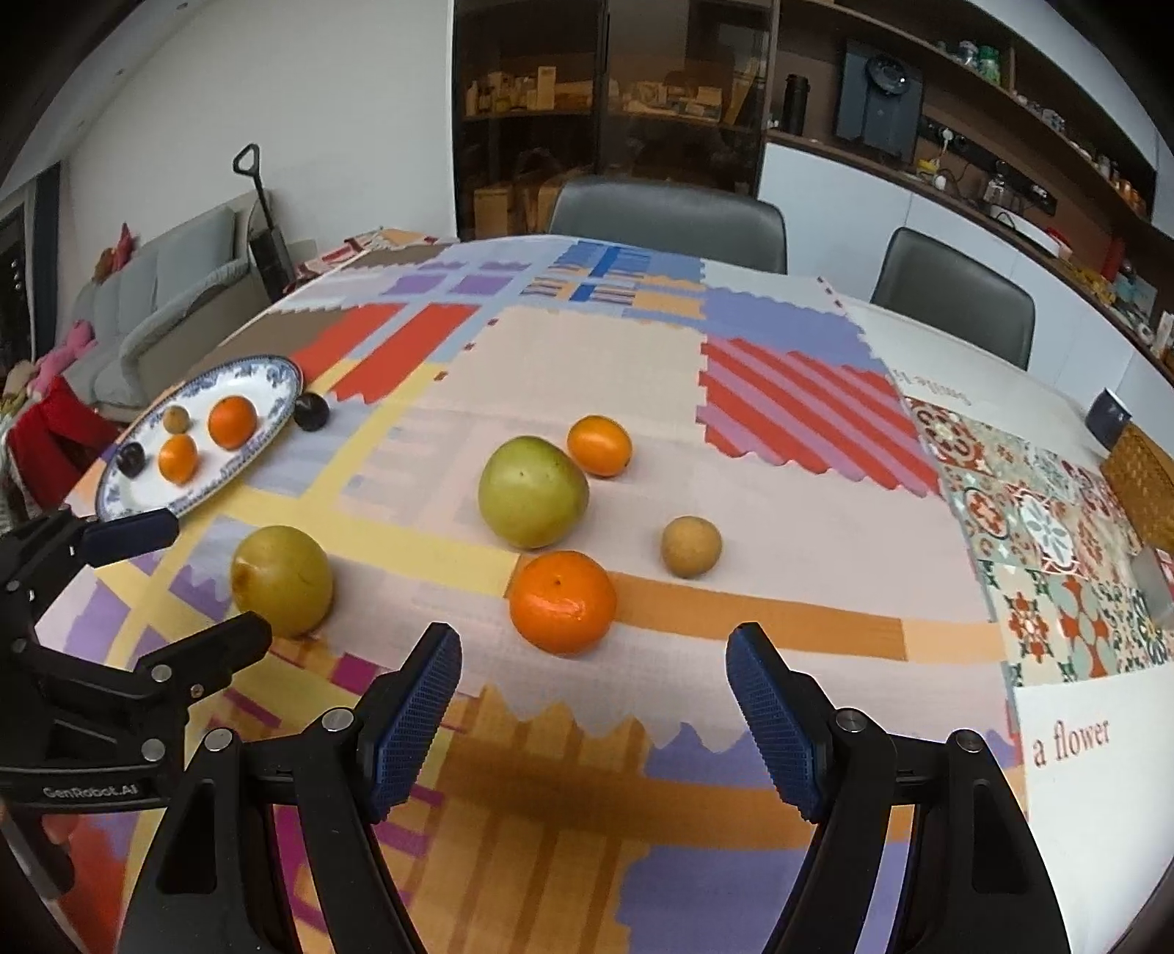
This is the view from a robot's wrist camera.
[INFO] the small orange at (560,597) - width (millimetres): 39
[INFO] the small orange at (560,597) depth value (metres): 0.16
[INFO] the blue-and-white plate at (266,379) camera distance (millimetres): 303
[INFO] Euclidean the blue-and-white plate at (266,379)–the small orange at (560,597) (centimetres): 34
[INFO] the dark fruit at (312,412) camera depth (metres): 0.26
